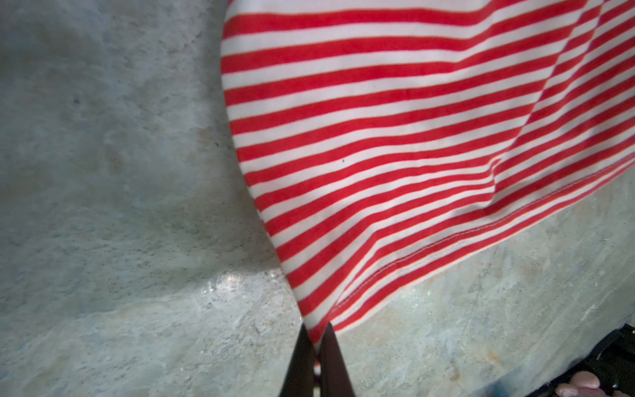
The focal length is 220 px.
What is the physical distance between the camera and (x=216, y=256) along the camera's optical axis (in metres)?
0.106

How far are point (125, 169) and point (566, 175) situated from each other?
0.251 meters

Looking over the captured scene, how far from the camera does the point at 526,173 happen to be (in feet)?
0.457

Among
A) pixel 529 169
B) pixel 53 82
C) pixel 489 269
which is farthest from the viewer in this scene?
pixel 489 269

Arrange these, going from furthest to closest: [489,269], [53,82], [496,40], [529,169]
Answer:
[489,269]
[529,169]
[496,40]
[53,82]

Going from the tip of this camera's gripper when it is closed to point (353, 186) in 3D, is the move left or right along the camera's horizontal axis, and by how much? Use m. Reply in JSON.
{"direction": "right", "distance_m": 0.019}

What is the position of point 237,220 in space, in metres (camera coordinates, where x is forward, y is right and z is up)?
(0.104, -0.035, -0.007)

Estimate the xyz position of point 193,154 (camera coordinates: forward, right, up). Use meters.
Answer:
(0.091, -0.049, 0.019)

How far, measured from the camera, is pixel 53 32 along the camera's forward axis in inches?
2.77

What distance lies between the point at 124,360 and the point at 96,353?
0.47 inches

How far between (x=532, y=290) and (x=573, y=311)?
3.62 inches

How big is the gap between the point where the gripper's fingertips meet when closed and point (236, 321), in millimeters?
47

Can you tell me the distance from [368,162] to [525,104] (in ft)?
0.313

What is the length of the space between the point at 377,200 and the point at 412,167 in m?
0.023

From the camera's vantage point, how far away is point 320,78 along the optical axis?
0.087 meters

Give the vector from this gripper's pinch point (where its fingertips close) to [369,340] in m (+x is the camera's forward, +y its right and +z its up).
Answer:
(0.059, 0.040, -0.037)

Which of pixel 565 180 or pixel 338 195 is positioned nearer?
pixel 338 195

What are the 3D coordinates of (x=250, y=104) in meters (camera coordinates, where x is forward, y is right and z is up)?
(0.084, -0.024, 0.035)

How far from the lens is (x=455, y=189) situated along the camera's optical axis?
12.4 centimetres

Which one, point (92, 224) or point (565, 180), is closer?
point (92, 224)

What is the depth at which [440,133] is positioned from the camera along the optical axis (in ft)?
0.363

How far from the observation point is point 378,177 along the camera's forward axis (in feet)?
0.354

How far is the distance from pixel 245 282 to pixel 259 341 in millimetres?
38

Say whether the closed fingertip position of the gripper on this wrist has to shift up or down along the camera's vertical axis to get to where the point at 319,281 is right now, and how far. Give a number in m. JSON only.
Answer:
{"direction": "up", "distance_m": 0.019}

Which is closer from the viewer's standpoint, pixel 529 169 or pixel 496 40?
pixel 496 40

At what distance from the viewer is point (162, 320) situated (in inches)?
4.19

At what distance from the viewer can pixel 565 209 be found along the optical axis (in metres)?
0.179
